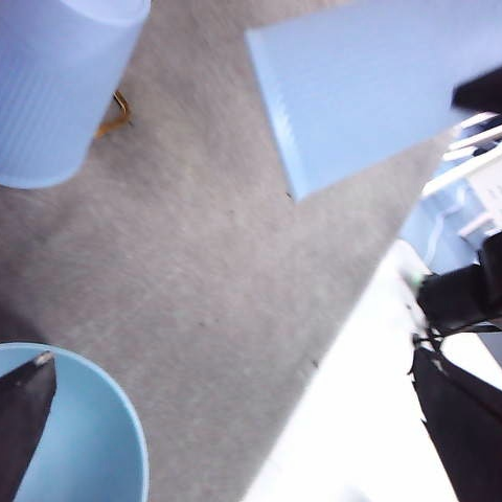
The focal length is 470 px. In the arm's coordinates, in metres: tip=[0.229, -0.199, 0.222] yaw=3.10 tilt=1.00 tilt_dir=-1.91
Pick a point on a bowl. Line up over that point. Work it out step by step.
Bowl: at (90, 439)
Going straight down, the gripper lands at: (101, 468)
Offset right in the image ≈ -0.008 m
Offset up in the image ≈ 0.016 m
Image right, in the arm's axes = (cos(yaw), sin(yaw)) = (cos(3.10), sin(3.10)) = (-0.999, 0.042)
Image up, in the arm's axes = (-sin(yaw), cos(yaw)) = (-0.042, -0.999)
Move = offset right × image right + offset up × image up = -0.008 × (-0.999, 0.042) + 0.016 × (-0.042, -0.999) = (0.007, -0.016) m
Goal = tip + move = (0.229, -0.199) + (0.007, -0.016) = (0.236, -0.215) m
Distance to move = √(0.007² + (-0.016)²) = 0.017 m
Lined up before moving (within 0.02 m)? 0.017 < 0.02, so yes
